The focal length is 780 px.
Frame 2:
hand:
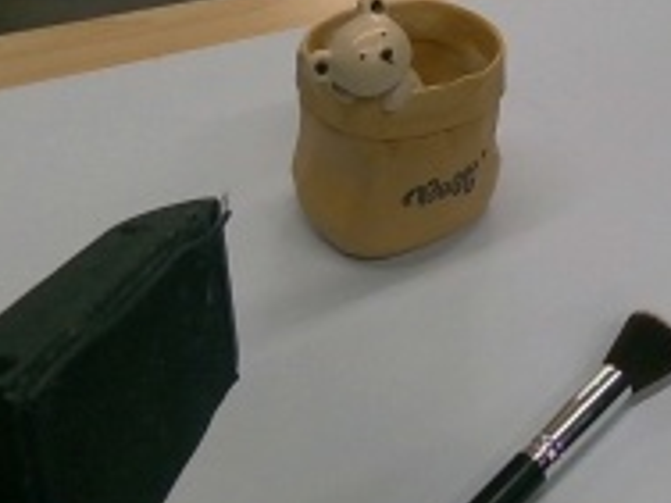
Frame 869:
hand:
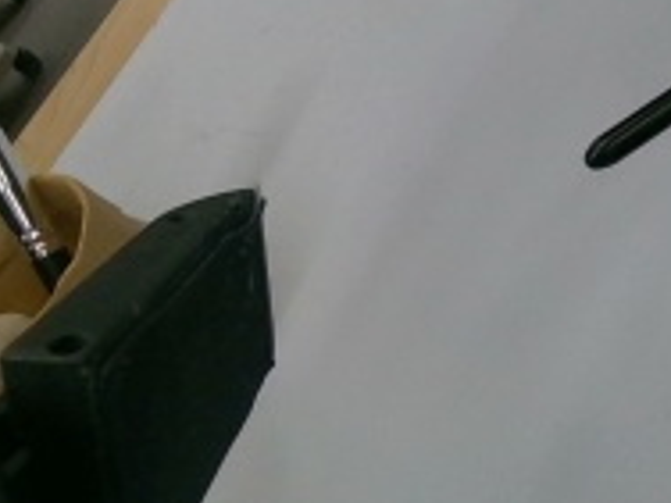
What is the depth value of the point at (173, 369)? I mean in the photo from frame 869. 7.9 cm.
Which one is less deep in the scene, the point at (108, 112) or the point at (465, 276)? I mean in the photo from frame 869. The point at (465, 276).
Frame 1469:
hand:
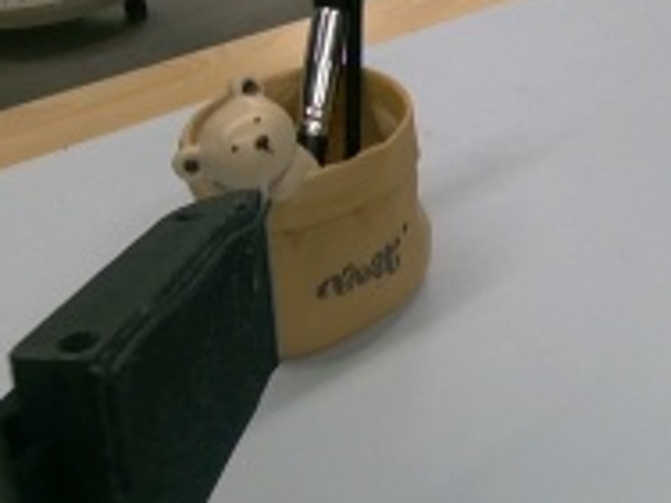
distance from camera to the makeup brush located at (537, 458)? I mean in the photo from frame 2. 23.8 cm.
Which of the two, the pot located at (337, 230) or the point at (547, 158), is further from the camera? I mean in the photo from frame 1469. The point at (547, 158).
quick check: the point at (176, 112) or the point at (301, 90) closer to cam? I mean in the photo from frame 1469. The point at (301, 90).
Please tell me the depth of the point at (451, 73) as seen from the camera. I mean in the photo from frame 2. 31.7 cm.
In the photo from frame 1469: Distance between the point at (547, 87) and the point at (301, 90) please 17.1 cm.
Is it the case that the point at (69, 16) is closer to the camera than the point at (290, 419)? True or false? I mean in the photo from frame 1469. False.
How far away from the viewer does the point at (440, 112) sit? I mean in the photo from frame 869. 30.2 cm.
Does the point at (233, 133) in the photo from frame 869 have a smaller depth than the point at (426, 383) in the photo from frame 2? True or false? False.
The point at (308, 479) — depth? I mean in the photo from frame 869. 26.9 cm.
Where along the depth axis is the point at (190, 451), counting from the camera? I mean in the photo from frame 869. 8.3 cm.
